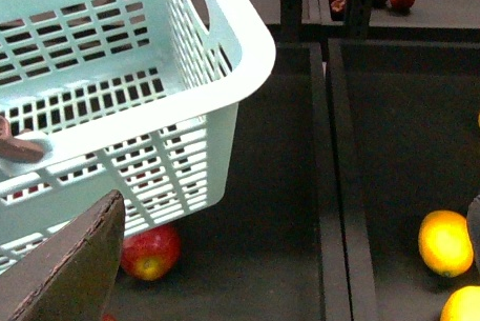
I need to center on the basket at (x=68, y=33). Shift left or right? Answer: Looks like left.
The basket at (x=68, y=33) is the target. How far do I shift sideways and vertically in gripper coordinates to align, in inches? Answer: Go 8 inches to the left and 3 inches down.
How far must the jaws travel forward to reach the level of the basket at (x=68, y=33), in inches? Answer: 13 inches or so.
